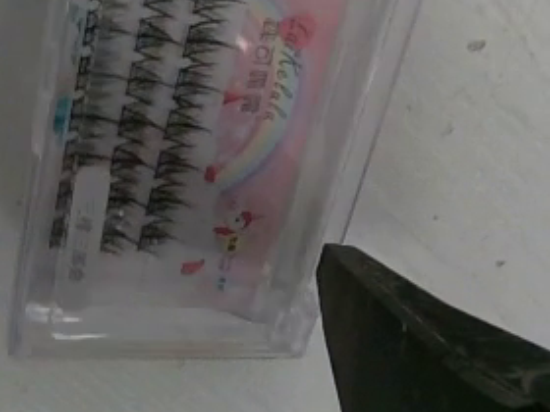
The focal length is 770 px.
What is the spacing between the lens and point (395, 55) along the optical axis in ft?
0.499

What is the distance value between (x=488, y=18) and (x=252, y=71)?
0.145 ft

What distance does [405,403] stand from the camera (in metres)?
0.108

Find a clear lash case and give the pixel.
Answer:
[228,30]

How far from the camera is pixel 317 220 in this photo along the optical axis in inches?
6.53

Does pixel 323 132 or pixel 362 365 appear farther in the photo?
pixel 323 132

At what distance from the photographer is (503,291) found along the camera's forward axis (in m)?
0.173

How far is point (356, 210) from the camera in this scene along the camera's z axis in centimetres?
16.5

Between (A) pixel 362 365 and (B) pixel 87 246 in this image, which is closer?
(A) pixel 362 365

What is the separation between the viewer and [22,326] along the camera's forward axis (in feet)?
0.574

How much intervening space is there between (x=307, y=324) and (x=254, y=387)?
0.83 inches

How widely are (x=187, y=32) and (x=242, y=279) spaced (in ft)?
0.182

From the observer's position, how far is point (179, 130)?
15.6 cm

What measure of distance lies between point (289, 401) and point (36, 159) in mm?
81

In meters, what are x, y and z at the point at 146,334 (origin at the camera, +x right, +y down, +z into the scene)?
(-0.030, 0.030, 0.176)

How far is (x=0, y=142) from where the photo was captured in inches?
6.15

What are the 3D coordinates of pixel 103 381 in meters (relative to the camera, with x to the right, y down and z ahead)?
(-0.041, 0.042, 0.182)
